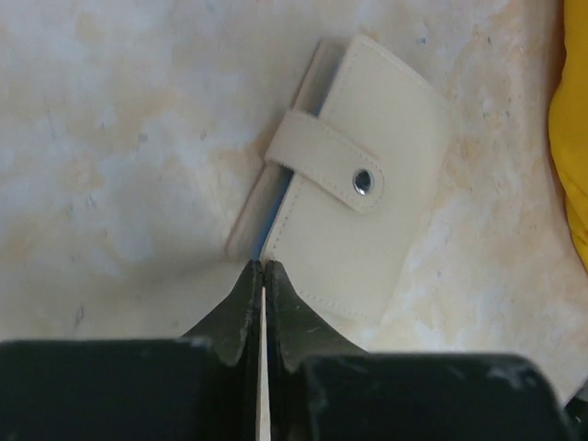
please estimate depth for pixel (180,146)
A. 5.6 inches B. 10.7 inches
A. 5.6 inches
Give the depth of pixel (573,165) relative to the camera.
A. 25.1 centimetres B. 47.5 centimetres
A. 25.1 centimetres
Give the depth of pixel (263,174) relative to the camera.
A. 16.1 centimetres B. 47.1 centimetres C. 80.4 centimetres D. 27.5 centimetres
A. 16.1 centimetres
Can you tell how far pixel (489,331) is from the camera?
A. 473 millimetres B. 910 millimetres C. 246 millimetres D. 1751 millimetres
C. 246 millimetres
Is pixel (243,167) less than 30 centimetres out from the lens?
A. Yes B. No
A. Yes
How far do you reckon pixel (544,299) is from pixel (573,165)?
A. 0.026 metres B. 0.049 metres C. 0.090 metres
C. 0.090 metres
